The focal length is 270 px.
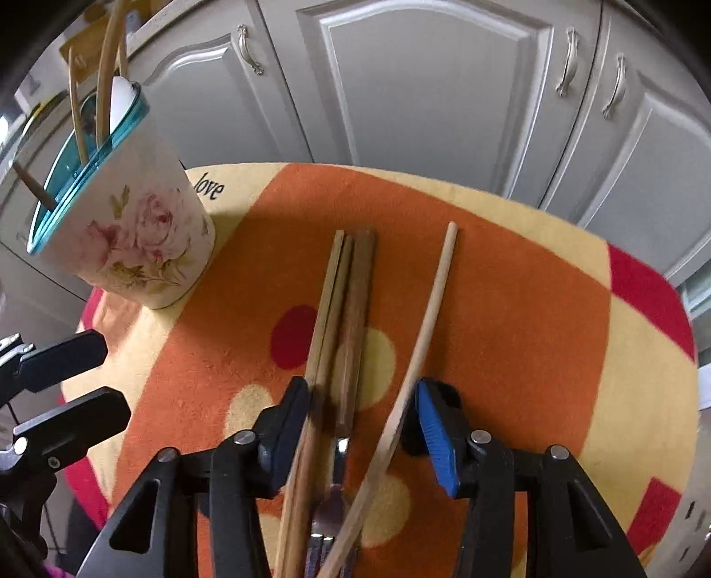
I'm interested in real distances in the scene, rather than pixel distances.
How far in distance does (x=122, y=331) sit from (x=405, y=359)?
0.743 feet

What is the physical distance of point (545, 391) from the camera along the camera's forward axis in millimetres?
111

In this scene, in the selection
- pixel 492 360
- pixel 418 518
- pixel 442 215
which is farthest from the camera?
pixel 442 215

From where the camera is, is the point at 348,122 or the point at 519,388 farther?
the point at 348,122

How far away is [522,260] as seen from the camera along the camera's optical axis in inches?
5.41

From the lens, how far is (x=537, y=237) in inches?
5.55

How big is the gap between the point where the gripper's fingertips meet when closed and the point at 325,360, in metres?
0.023

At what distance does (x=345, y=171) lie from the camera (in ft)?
0.603

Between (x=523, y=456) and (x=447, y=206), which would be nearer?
(x=523, y=456)

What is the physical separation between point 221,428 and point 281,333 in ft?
0.215

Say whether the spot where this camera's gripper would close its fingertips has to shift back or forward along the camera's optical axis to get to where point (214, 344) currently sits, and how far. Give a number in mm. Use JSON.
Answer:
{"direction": "forward", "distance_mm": 20}

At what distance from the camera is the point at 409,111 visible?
12.58 inches

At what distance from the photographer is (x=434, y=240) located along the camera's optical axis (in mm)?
151

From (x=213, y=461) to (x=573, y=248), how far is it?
0.215 meters

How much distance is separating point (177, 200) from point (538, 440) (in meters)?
0.239

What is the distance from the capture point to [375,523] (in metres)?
0.101

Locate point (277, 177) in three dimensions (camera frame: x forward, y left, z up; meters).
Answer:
(0.196, 0.065, 0.113)

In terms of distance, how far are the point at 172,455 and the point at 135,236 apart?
116 mm

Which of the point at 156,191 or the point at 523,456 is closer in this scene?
the point at 523,456

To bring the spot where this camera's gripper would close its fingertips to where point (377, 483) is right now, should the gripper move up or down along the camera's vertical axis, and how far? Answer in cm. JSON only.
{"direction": "down", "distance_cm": 3.8}

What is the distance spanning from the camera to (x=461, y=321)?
13.2 centimetres

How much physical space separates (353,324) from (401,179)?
0.111 metres

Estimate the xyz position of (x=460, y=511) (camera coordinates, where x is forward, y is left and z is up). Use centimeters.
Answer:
(9.8, -4.8, -9.2)

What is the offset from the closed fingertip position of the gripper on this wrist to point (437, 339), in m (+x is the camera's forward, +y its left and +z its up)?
(0.001, -0.038, 0.025)

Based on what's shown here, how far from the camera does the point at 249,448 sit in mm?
72

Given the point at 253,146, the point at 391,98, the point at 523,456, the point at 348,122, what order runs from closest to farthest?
the point at 523,456
the point at 391,98
the point at 348,122
the point at 253,146

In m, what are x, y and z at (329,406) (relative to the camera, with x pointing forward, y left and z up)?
(0.125, 0.014, -0.043)
